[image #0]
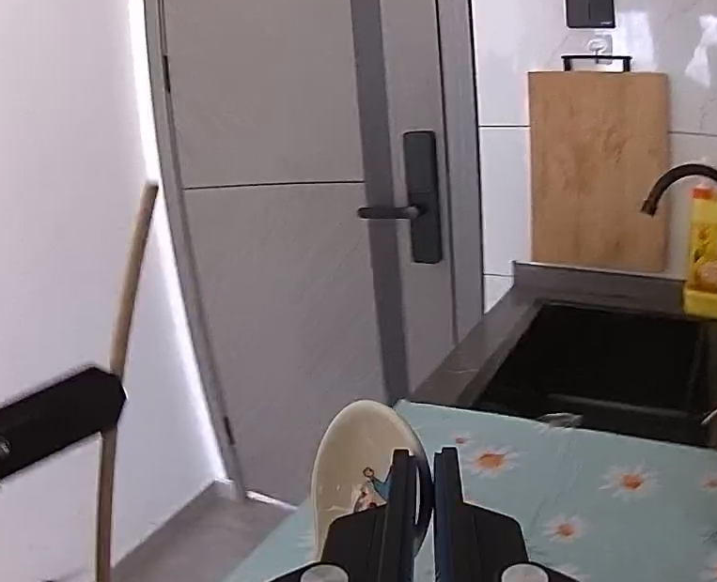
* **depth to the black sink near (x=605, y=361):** 96.0cm
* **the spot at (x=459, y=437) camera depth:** 63.7cm
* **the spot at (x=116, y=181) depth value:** 148.0cm
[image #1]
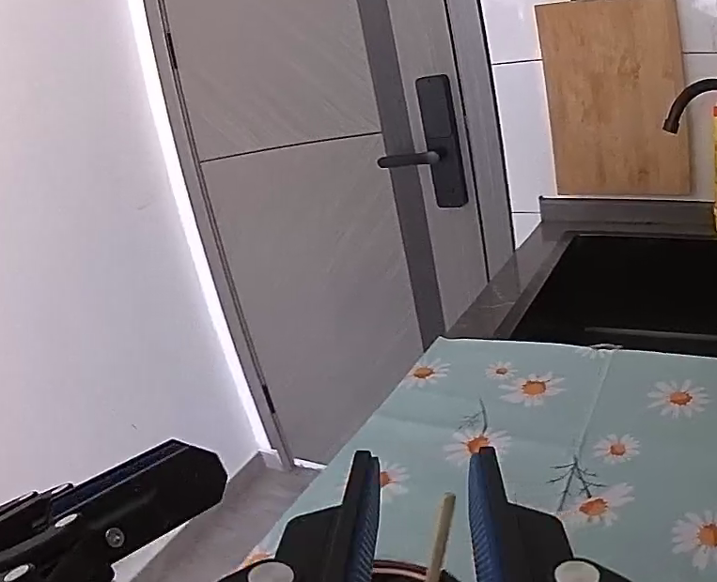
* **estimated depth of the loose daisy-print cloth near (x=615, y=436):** 47.3cm
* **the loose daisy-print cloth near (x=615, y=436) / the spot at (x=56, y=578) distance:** 48.0cm
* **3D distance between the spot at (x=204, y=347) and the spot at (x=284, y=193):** 58.4cm
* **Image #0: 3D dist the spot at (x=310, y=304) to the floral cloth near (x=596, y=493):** 101.1cm
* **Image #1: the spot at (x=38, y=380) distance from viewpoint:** 128.0cm
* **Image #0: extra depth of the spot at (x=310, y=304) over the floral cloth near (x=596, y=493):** 93.4cm
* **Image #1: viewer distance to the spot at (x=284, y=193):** 143.4cm
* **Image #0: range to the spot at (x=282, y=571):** 46.6cm
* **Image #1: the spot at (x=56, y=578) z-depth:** 10.2cm
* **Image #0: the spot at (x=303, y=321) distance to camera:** 147.5cm
